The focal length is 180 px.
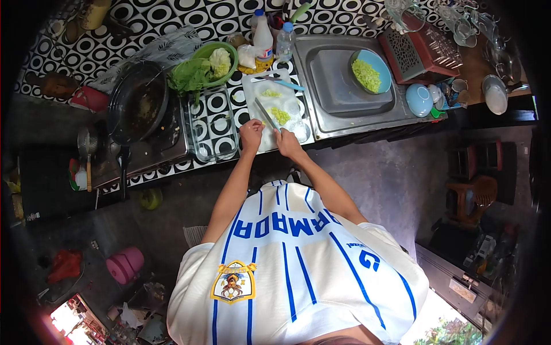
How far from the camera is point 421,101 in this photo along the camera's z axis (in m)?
0.64

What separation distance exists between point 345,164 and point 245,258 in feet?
4.93

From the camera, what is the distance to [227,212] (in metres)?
0.40

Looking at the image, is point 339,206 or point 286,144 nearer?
point 339,206

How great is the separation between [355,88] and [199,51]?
662 millimetres

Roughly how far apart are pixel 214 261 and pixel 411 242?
257.9 cm

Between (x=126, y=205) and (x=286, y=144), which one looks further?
(x=126, y=205)

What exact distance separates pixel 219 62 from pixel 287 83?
29.1 centimetres

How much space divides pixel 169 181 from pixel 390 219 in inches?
90.41

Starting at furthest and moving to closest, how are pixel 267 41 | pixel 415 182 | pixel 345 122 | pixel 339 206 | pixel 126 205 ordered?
pixel 415 182 → pixel 126 205 → pixel 345 122 → pixel 267 41 → pixel 339 206

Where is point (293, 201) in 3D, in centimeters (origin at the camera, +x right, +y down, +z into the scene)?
(4.8, 8.7, 44.5)

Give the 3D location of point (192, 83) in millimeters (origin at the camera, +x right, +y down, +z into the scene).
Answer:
(-275, -281, 502)

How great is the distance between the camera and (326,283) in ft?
0.61

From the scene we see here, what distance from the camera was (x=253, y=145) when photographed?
1.925 ft

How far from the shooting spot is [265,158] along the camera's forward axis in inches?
60.60

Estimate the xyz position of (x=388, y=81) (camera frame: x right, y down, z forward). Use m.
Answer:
(0.500, -0.377, 0.590)

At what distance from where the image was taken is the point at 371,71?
59.5cm

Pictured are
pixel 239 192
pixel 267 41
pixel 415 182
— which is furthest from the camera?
pixel 415 182

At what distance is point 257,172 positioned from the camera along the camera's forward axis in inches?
58.98

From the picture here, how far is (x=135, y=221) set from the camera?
146.8cm

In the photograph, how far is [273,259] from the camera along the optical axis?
0.772ft

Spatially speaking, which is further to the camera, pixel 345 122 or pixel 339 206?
pixel 345 122

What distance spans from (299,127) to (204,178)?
44.93 inches
